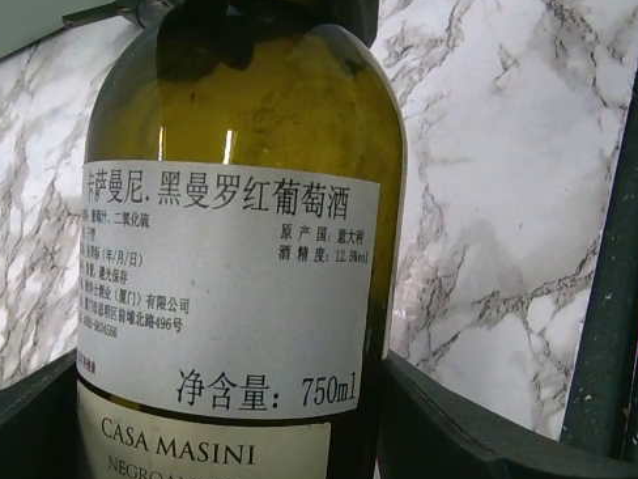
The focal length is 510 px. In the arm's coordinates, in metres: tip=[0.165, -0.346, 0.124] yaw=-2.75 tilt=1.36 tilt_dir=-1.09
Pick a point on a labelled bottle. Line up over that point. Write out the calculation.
Labelled bottle: pixel (243, 173)
Going straight down, the gripper lands at: (232, 359)
Gap right in the image ~ 0.032 m
Gap up in the image ~ 0.009 m
Image right, in the arm's axes = (cos(yaw), sin(yaw)) = (cos(-2.75), sin(-2.75)) = (-0.924, -0.382)
Image up, in the arm's axes = (-sin(yaw), cos(yaw)) = (0.382, -0.924)
Move = gap right * image right + gap up * image up = 0.032 * (-0.924, -0.382) + 0.009 * (0.382, -0.924) = (-0.026, -0.021) m
Target = tip + move = (0.165, -0.346) + (-0.026, -0.021) = (0.139, -0.367) m
Distance to move = sqrt((-0.026)**2 + (-0.021)**2) = 0.033 m
Already lined up (within 0.02 m)? 0.033 >= 0.02, so no
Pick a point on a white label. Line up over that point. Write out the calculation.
White label: pixel (226, 274)
Going straight down, the gripper lands at: (232, 359)
Gap right in the image ~ 0.026 m
Gap up in the image ~ -0.006 m, ignoring height (the point only appears above the landing spot because of the viewpoint)
Image right, in the arm's axes = (cos(yaw), sin(yaw)) = (cos(-2.75), sin(-2.75)) = (-0.924, -0.382)
Image up, in the arm's axes = (-sin(yaw), cos(yaw)) = (0.382, -0.924)
Move = gap right * image right + gap up * image up = 0.026 * (-0.924, -0.382) + (-0.006) * (0.382, -0.924) = (-0.026, -0.004) m
Target = tip + move = (0.165, -0.346) + (-0.026, -0.004) = (0.139, -0.350) m
Distance to move = sqrt((-0.026)**2 + (-0.004)**2) = 0.026 m
Already lined up (within 0.02 m)? 0.026 >= 0.02, so no
